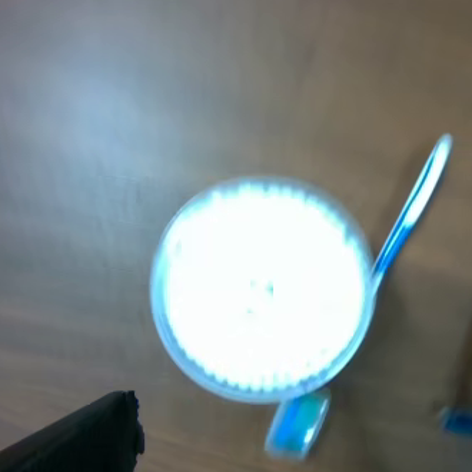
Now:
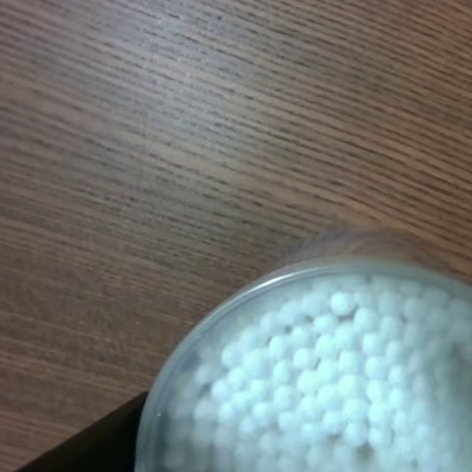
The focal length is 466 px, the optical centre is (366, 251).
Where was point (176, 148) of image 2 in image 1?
[152, 165]
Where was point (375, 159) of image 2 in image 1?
[282, 169]
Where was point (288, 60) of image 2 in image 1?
[225, 111]
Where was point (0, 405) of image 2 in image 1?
[14, 351]
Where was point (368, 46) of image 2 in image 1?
[274, 103]
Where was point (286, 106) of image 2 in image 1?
[224, 138]
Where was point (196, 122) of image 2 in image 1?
[166, 148]
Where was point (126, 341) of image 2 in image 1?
[113, 296]
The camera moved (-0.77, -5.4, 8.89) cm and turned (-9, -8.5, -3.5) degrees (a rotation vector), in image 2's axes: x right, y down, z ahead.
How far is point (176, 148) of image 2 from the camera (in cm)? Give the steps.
Same point in image 1: (152, 165)
Lens distortion: small
Corrected for the turn = (152, 165) rotated by (9, 8.5, 3.5) degrees = (231, 82)
Disparity in y = 82 − 148 = -66 px
Pixels from centre = 82 − 251 = -169 px
Depth = (focal length × move down − pixels from centre × move ahead) ÷ disparity = (466 × (-5.4) − (-169) × 8.89) ÷ (-66) = (-2516.4 − (-1502.41)) ÷ (-66) = -1013.99 ÷ (-66) = 15.4 cm
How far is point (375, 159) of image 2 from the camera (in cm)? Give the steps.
Same point in image 1: (282, 169)
Lens distortion: small
Corrected for the turn = (282, 169) rotated by (9, 8.5, 3.5) degrees = (358, 89)
Disparity in y = 89 − 159 = -70 px
Pixels from centre = 89 − 251 = -162 px
Depth = (focal length × move down − pixels from centre × move ahead) ÷ disparity = (466 × (-5.4) − (-162) × 8.89) ÷ (-70) = (-2516.4 − (-1440.18)) ÷ (-70) = -1076.22 ÷ (-70) = 15.4 cm
